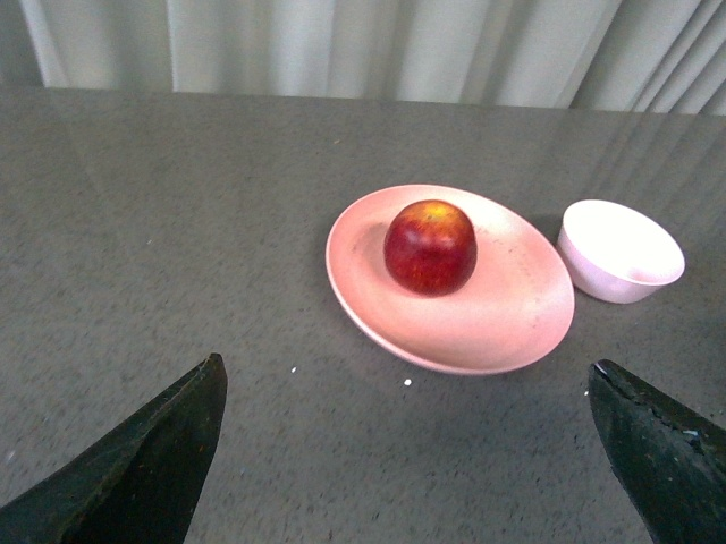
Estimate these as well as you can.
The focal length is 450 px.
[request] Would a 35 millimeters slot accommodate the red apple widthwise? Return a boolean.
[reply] False
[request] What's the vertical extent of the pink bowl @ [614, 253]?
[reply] About 41 millimeters.
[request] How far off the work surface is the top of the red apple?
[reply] About 72 millimeters.
